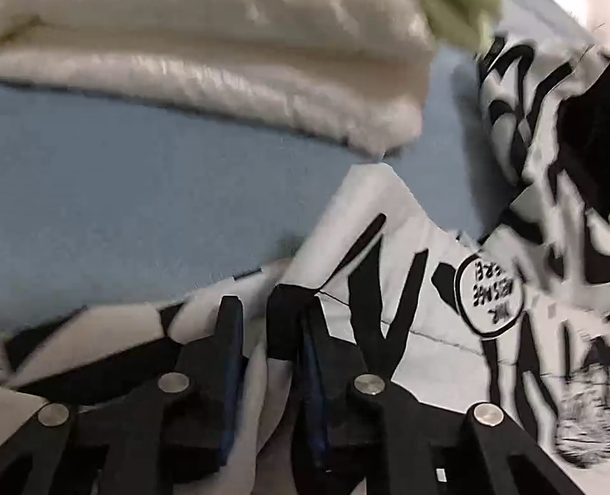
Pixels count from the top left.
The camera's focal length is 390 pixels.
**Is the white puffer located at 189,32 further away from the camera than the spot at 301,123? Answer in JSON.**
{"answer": false}

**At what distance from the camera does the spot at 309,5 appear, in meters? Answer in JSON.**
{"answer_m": 0.143}

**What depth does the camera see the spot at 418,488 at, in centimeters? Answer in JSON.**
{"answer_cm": 5.5}

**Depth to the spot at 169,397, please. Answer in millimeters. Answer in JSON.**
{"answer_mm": 73}

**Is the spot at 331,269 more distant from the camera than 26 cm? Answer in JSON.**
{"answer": false}

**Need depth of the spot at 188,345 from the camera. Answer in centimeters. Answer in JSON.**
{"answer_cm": 9.3}

